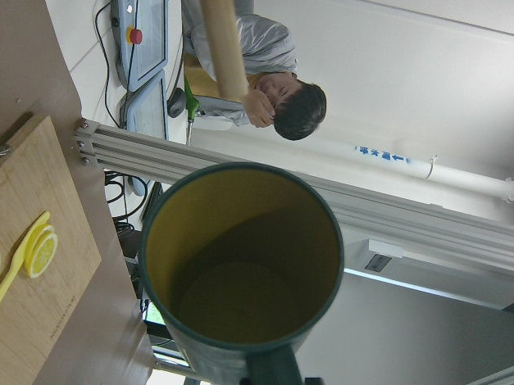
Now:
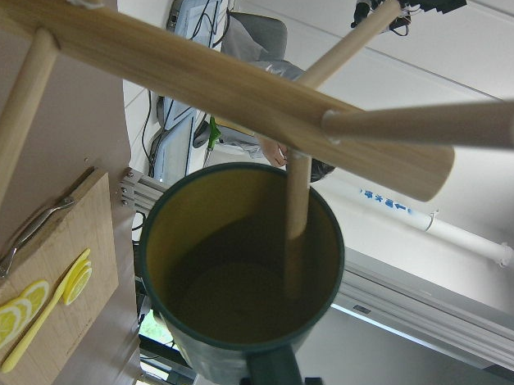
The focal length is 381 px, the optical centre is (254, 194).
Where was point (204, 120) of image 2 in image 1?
[177, 86]
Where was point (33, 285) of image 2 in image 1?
out of view
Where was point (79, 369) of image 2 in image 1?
[77, 357]
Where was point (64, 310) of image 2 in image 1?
[32, 285]
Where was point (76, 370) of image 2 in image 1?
[73, 358]
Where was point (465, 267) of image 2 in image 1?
[471, 209]
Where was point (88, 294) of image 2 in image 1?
[63, 268]
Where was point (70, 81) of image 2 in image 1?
out of view
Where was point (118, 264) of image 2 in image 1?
[97, 237]
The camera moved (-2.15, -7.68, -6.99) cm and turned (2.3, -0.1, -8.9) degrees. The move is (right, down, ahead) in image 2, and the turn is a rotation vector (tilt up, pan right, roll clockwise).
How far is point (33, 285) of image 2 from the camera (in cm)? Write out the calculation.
Match in image 1: out of view, so can't triangulate
Estimated depth ≈ 43.1 cm
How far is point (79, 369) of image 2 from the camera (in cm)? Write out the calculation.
Match in image 1: (77, 357)
Lens distortion: small
Corrected for the turn = (77, 357) rotated by (-2.3, 0.1, 8.9) degrees = (50, 345)
Shift in x = 50 - 79 = -29 px
Pixels from centre = 50 - 254 = -204 px
Depth = (focal length · move right - pixels from centre · move ahead) / shift = (381 · (-2.15) - (-204) · (-6.99)) / (-29) = (-819.15 - 1425.96) / (-29) = -2245.11 / (-29) = 77.4 cm
